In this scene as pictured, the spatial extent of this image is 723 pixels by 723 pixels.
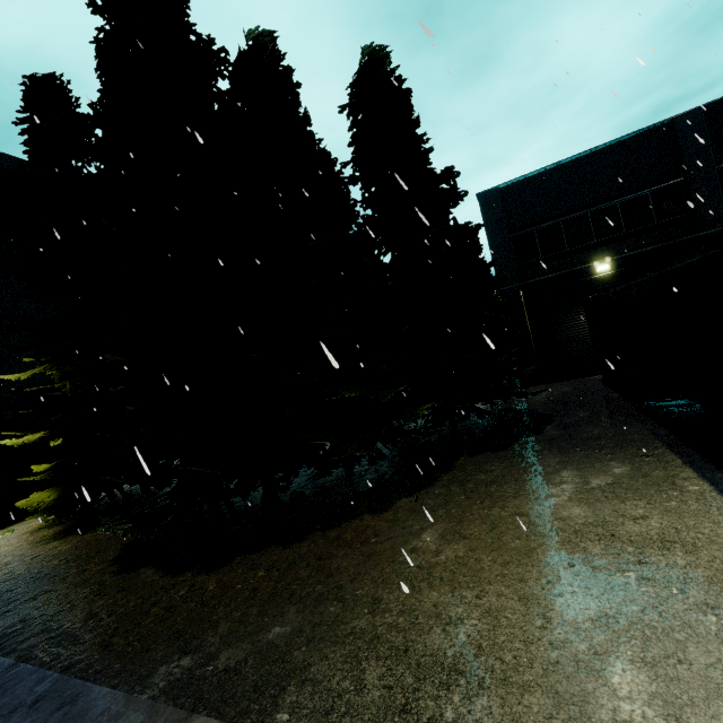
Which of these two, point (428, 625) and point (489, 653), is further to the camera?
point (428, 625)

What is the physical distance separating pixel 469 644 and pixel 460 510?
3.13 metres

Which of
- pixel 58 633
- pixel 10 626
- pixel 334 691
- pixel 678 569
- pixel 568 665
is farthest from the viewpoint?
pixel 10 626

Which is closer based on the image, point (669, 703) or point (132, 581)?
point (669, 703)

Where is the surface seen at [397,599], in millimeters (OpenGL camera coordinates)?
(470, -3143, -4777)

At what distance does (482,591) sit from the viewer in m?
4.55

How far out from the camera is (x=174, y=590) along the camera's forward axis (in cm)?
635

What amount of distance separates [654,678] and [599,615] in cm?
75

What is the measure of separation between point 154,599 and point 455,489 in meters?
5.97

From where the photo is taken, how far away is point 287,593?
17.9 feet

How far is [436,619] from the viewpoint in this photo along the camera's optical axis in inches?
168

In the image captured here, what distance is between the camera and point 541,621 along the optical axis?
3.89 metres

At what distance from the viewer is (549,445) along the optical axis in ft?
30.1

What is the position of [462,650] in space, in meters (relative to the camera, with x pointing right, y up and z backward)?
(1.05, -3.01, -3.77)

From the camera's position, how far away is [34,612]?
6711 millimetres

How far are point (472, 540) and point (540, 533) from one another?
3.31 feet

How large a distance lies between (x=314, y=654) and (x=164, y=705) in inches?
61.9

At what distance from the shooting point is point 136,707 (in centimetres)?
381

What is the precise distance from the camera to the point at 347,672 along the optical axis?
3.82m

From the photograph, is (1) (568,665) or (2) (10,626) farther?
(2) (10,626)

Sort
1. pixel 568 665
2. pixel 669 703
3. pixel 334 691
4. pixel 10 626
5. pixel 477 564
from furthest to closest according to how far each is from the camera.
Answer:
pixel 10 626, pixel 477 564, pixel 334 691, pixel 568 665, pixel 669 703

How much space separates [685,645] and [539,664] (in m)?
1.29

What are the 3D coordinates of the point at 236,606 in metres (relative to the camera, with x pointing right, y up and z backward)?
(-1.88, -3.69, -5.45)
